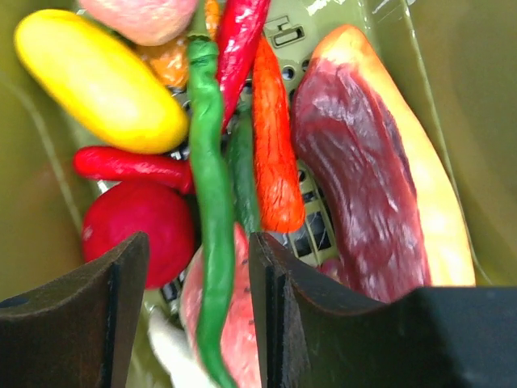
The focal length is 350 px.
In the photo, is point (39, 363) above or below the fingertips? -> Below
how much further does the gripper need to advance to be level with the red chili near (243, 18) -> About 153 millimetres
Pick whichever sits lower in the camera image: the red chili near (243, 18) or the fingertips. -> The fingertips
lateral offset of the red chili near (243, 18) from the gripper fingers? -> Right by 28 millimetres
